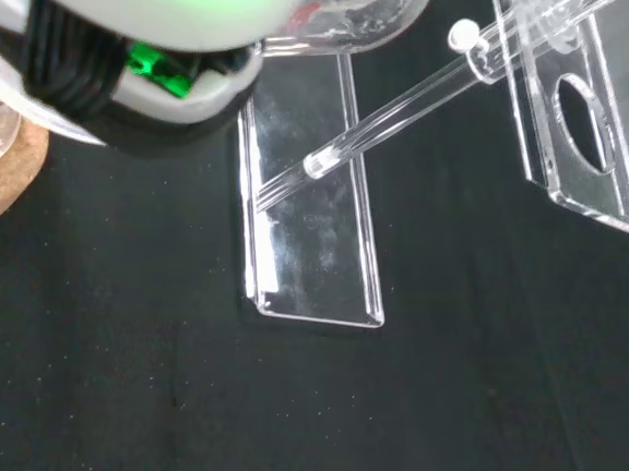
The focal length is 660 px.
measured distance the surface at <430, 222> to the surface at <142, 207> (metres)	0.228
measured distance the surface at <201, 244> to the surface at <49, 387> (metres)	0.104
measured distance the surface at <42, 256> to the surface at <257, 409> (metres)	0.126
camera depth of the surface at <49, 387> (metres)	0.275
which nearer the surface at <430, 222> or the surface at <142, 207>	surface at <142, 207>
